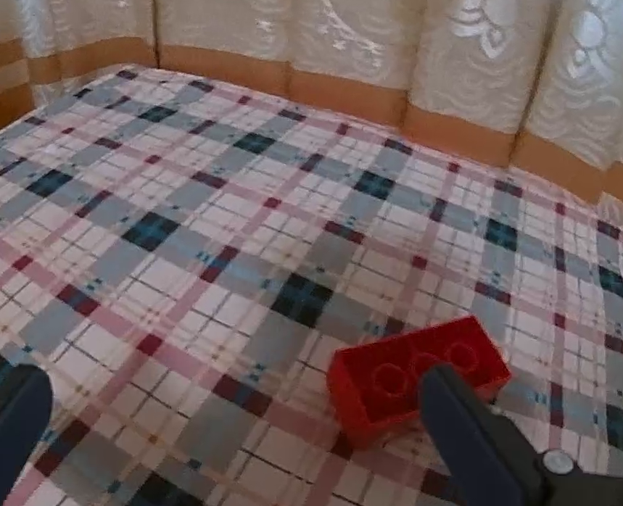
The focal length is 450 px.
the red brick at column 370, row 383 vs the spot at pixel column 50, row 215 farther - The spot at pixel column 50, row 215.
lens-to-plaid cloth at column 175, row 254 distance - 0.20 m.
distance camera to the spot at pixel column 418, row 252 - 0.23 m.
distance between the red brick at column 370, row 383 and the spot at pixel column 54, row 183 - 0.21 m.
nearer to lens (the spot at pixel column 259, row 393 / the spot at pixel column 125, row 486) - The spot at pixel column 125, row 486.
